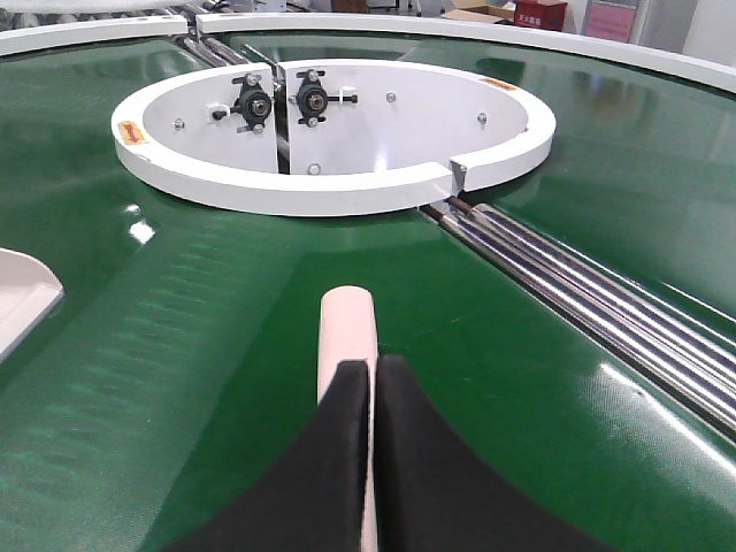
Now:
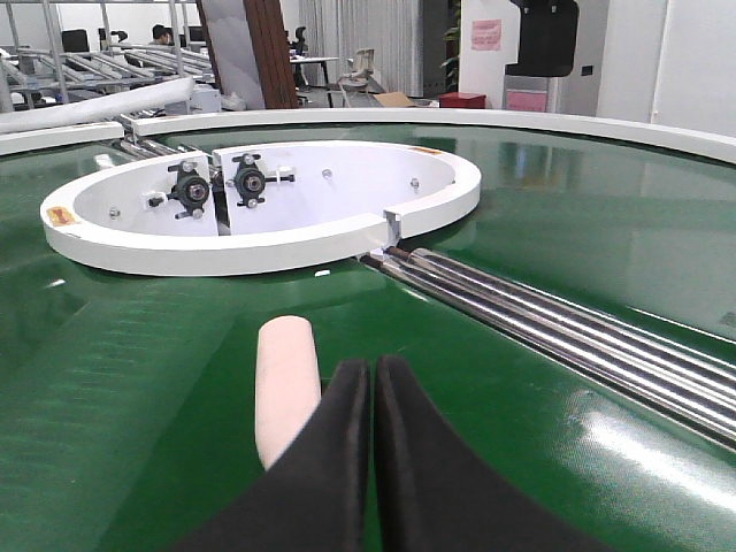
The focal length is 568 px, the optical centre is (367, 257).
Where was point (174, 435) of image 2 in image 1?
[238, 385]
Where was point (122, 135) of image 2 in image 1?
[186, 30]
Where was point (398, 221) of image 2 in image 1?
[463, 172]
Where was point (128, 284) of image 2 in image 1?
[194, 214]
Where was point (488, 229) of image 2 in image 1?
[554, 185]
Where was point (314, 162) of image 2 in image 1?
[379, 84]
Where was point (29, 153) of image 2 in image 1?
[95, 44]
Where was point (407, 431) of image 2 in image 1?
on the gripper
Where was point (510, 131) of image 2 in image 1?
[590, 61]
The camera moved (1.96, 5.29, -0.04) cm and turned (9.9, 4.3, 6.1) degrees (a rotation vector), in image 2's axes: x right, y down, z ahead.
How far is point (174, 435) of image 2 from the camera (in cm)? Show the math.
In image 1: (238, 385)
Lens distortion: small
Corrected for the turn = (238, 385) rotated by (-9.9, -4.3, -6.1) degrees = (204, 514)
Shift in y = 514 - 435 = 79 px
Pixels from centre = 514 - 257 = 257 px
Depth = (focal length * move down - pixels from centre * move ahead) / shift = (568 * 5.29 - 257 * (-0.04)) / 79 = (3004.72 - (-10.28)) / 79 = 3015 / 79 = 38.2 cm
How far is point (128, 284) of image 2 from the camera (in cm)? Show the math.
In image 1: (194, 214)
Lens distortion: small
Corrected for the turn = (194, 214) rotated by (-9.9, -4.3, -6.1) degrees = (147, 334)
Shift in y = 334 - 284 = 50 px
Pixels from centre = 334 - 257 = 77 px
Depth = (focal length * move down - pixels from centre * move ahead) / shift = (568 * 5.29 - 77 * (-0.04)) / 50 = (3004.72 - (-3.08)) / 50 = 3007.8 / 50 = 60.2 cm
